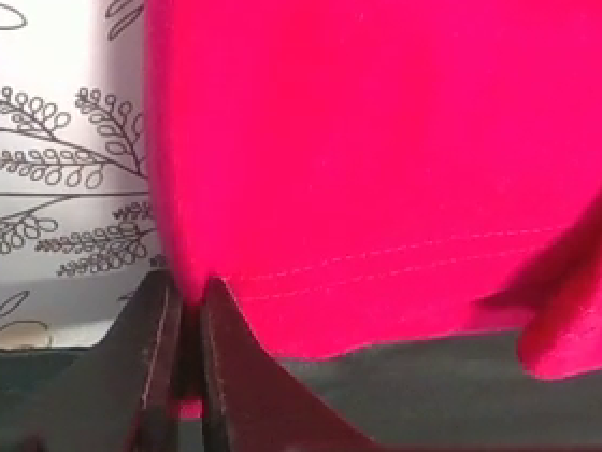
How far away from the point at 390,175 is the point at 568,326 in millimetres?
59

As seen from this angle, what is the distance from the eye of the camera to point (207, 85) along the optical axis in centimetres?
11.2

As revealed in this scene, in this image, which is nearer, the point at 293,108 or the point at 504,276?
the point at 293,108

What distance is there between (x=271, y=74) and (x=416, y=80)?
2.3 cm

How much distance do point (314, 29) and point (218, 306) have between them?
0.042 m

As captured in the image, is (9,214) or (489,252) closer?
(9,214)

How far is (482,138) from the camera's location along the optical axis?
139mm

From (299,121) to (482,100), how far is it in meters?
0.031

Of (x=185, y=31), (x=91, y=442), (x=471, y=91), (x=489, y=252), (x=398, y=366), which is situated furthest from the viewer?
(x=398, y=366)

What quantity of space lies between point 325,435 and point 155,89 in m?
0.053

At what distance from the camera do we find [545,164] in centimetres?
14.9

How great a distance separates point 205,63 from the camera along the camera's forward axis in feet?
0.360

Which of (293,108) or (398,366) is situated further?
(398,366)

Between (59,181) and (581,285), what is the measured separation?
0.335ft

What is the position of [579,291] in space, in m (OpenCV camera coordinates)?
(0.053, 0.012, 0.170)

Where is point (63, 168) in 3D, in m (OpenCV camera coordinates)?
(-0.036, -0.009, 0.125)

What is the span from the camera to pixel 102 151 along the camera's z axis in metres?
0.126

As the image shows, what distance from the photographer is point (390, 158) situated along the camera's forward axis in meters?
0.134

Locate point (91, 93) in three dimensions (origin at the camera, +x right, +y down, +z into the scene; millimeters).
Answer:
(-30, -19, 119)

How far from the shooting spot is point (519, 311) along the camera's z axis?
0.175 metres

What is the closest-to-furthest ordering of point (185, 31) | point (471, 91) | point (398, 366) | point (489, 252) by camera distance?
point (185, 31), point (471, 91), point (489, 252), point (398, 366)

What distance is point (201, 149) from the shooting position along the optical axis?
0.118m

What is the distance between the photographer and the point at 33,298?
0.454ft
